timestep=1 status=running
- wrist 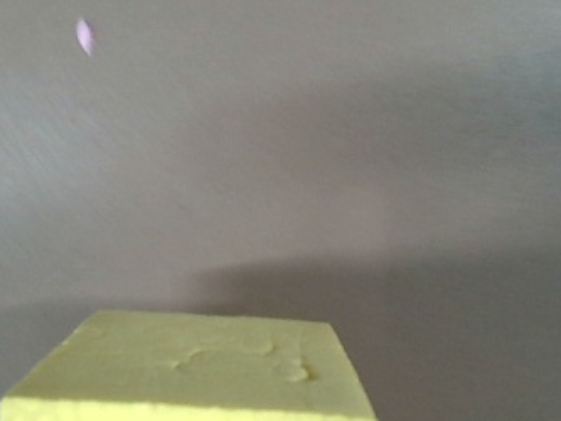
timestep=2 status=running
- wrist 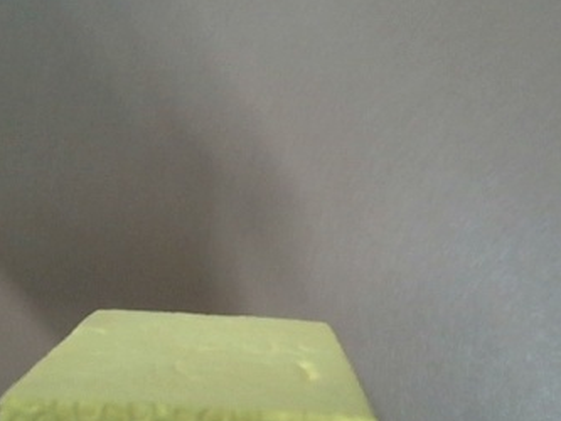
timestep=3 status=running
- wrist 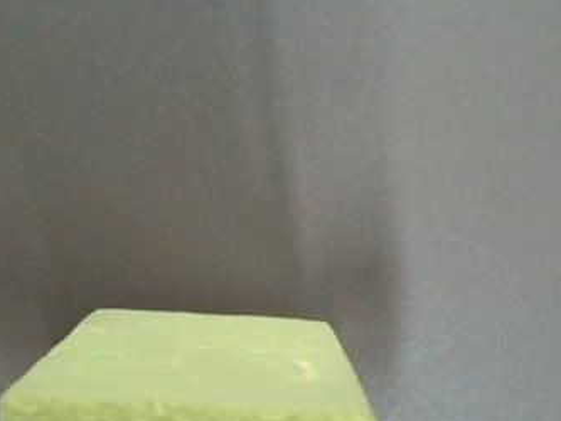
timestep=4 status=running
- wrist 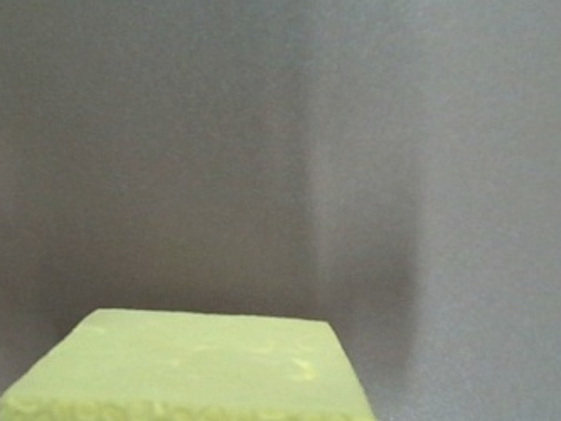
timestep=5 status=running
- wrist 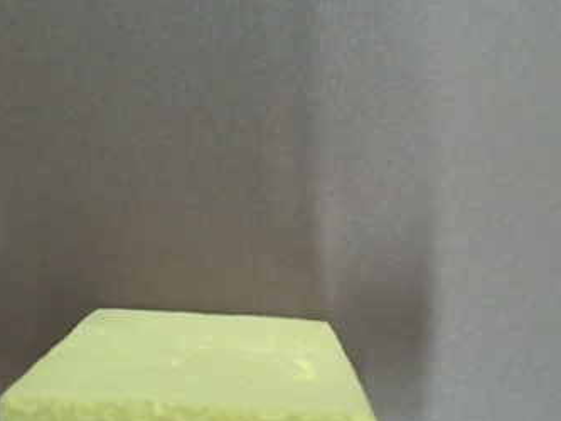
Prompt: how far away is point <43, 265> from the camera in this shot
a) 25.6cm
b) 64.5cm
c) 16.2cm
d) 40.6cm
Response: c)

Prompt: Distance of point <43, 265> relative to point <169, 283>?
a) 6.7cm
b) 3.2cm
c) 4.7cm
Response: b)

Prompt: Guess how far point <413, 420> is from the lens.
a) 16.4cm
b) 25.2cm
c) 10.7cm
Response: a)

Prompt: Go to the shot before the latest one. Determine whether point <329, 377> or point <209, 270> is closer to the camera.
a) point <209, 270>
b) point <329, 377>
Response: b)

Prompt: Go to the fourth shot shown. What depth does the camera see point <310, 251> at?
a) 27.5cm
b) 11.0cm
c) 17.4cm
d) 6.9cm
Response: c)

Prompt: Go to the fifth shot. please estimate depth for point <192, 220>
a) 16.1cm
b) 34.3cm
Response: a)

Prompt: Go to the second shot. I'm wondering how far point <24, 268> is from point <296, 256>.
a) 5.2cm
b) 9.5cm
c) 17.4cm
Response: b)

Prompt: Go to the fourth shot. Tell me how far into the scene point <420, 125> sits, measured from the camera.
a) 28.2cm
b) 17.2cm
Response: b)

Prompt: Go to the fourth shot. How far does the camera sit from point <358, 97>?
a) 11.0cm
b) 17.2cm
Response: b)

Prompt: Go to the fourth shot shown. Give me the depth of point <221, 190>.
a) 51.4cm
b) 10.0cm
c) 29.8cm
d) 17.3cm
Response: d)

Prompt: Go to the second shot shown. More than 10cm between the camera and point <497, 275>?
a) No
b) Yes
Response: b)

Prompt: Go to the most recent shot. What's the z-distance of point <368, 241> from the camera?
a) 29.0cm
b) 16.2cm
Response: b)

